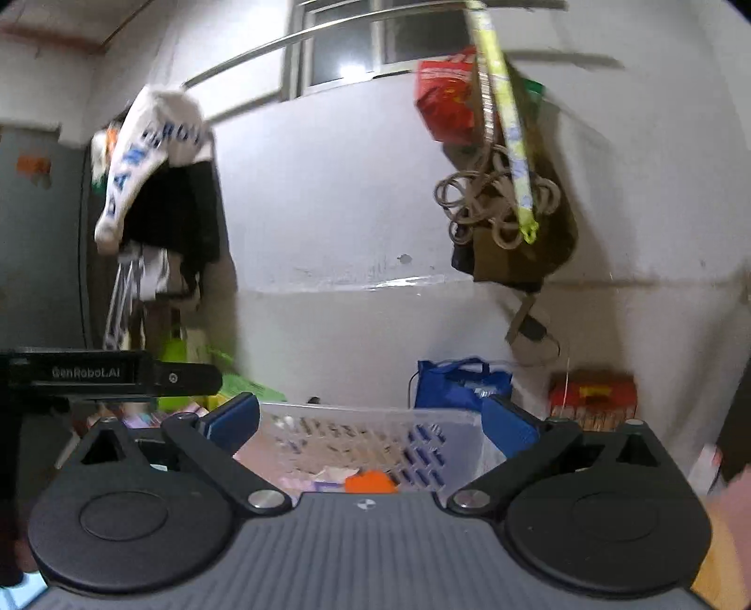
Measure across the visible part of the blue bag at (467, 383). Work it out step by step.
Physical size ≈ 24.5 cm
Edges: (418, 380), (511, 386)
Size in the image = √((511 − 418)² + (386 − 380)²) = 93 px
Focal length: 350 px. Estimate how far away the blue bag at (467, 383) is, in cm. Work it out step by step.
Distance from the camera = focal length × physical size / size in the image = 350 × 24.5 / 93 = 92.2 cm
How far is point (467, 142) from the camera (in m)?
0.754
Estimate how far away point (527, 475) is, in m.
0.063
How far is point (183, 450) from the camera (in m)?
0.069
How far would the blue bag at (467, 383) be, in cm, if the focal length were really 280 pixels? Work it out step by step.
Distance from the camera = focal length × physical size / size in the image = 280 × 24.5 / 93 = 73.8 cm
